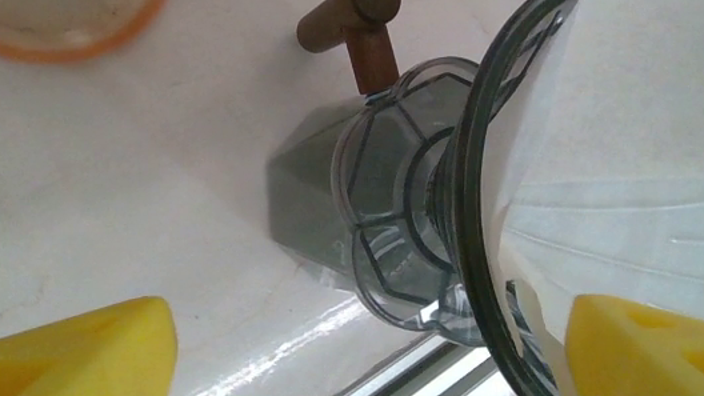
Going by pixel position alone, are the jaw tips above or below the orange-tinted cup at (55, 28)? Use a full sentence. In the picture, the jaw tips are below the orange-tinted cup at (55, 28).
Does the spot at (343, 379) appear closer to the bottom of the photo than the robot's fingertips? Yes.
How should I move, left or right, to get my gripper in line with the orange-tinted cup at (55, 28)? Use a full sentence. Measured against the claw, the orange-tinted cup at (55, 28) lies left.
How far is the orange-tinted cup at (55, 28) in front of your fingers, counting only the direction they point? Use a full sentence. The approach-axis offset between the TCP and the orange-tinted cup at (55, 28) is 0.147 metres.
